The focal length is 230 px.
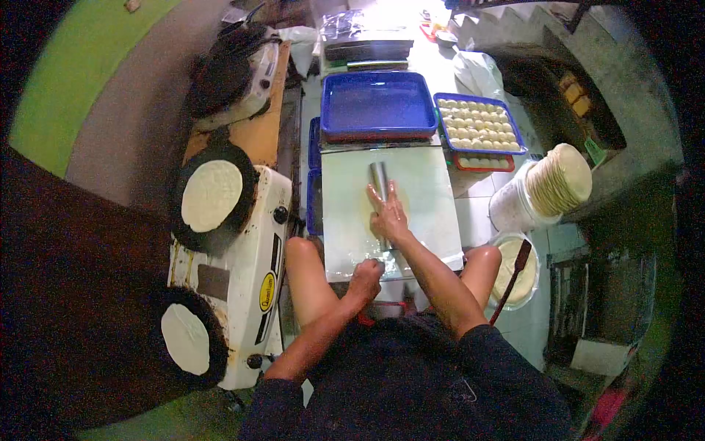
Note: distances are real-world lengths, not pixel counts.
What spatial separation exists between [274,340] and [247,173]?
1.653 ft

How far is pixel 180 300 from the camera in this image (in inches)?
20.99

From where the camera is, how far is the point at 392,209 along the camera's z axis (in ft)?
1.82

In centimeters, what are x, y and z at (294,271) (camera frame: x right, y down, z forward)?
(-14.2, 13.9, 60.5)

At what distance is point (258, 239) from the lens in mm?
576

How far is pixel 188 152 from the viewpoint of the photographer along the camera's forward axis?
2.035ft

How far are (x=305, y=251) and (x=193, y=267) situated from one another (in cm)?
35.5

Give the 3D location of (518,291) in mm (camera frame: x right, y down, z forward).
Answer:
(629, 258, 617)

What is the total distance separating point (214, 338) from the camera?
0.50 meters

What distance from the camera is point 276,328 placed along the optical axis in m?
0.60

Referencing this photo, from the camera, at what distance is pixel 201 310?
524 millimetres

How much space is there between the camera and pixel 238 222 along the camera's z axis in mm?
575

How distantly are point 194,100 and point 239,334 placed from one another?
0.87 meters

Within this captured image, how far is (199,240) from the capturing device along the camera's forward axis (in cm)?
56.2

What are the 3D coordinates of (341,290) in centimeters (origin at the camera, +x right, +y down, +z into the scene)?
(-1.3, 17.7, 55.5)

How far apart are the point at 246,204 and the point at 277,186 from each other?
0.10 meters

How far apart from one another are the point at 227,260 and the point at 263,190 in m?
0.22
